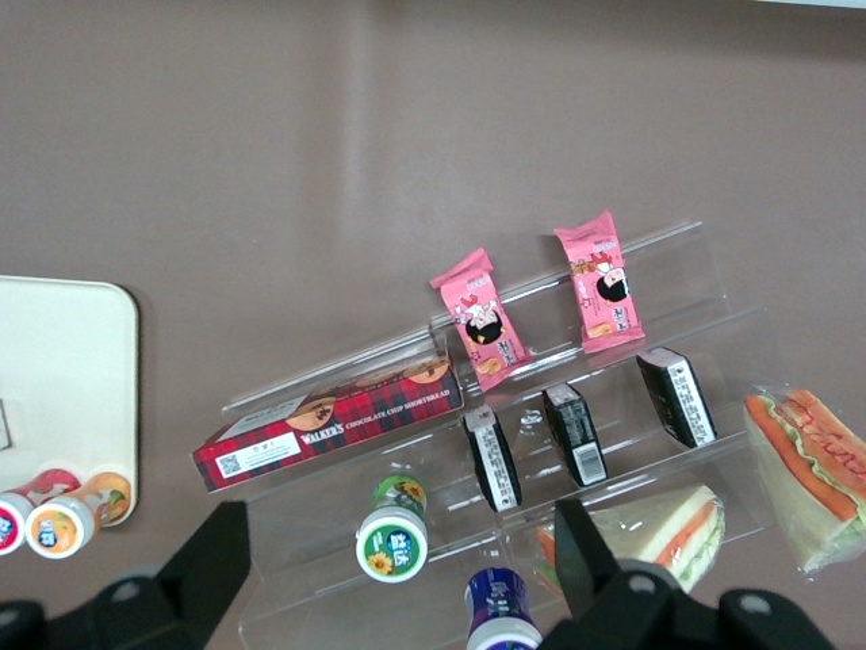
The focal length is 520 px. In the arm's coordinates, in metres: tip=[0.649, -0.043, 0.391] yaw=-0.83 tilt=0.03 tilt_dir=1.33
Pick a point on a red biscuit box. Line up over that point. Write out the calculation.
Red biscuit box: pixel (333, 427)
Spot straight below the gripper: (438, 340)
Gap right in the picture ≈ -0.089 m
Gap up in the picture ≈ -0.062 m
Picture right, in the arm's axes = (cos(yaw), sin(yaw)) = (cos(-0.83), sin(-0.83)) = (0.675, -0.738)
Picture up, in the arm's axes = (-sin(yaw), cos(yaw)) = (0.738, 0.675)
Move = gap right × picture right + gap up × picture up = -0.089 × (0.675, -0.738) + (-0.062) × (0.738, 0.675) = (-0.106, 0.024) m
Goal = tip + move = (0.649, -0.043) + (-0.106, 0.024) = (0.543, -0.019) m
Distance to move = √((-0.106)² + 0.024²) = 0.109 m
Lined up before the move (within 0.02 m)? 0.109 ≥ 0.02, so no
